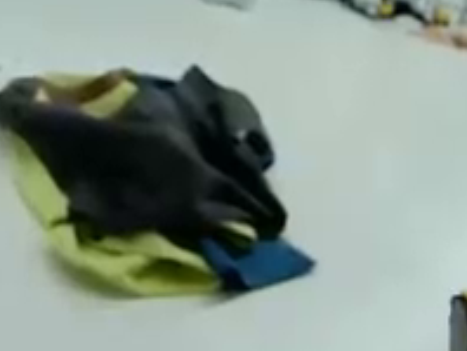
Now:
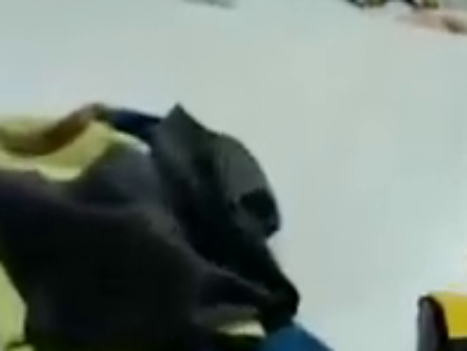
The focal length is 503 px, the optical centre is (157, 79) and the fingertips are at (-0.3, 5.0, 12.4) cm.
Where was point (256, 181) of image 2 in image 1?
[255, 124]
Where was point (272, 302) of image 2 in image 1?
[264, 215]
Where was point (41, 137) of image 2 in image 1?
[79, 90]
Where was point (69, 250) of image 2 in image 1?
[104, 156]
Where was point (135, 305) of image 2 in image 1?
[155, 197]
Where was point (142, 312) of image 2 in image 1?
[161, 202]
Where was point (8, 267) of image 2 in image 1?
[52, 171]
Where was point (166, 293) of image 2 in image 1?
[180, 189]
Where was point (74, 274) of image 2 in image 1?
[107, 174]
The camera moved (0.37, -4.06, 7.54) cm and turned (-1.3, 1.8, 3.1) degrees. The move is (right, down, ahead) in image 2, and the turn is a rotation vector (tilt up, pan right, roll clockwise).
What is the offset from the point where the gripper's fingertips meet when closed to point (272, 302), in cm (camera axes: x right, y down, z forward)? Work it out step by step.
Same point in image 1: (264, 215)
Lens distortion: too large to triangulate
Estimated depth ≈ 24.1 cm
Right of the camera ≈ 6.1 cm
Down from the camera ≈ 11.8 cm
From the fingertips = (right, down, depth) − fingertips = (6.1, 11.8, 24.1) − (-0.3, 5.0, 12.4) = (6.4, 6.8, 11.7) cm
Between the fingers? no
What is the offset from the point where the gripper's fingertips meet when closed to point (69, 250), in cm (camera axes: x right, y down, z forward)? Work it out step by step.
Same point in image 1: (104, 156)
Lens distortion: too large to triangulate
Estimated depth ≈ 23.2 cm
Right of the camera ≈ -4.3 cm
Down from the camera ≈ 8.4 cm
From the fingertips = (right, down, depth) − fingertips = (-4.3, 8.4, 23.2) − (-0.3, 5.0, 12.4) = (-4.0, 3.4, 10.8) cm
Between the fingers? no
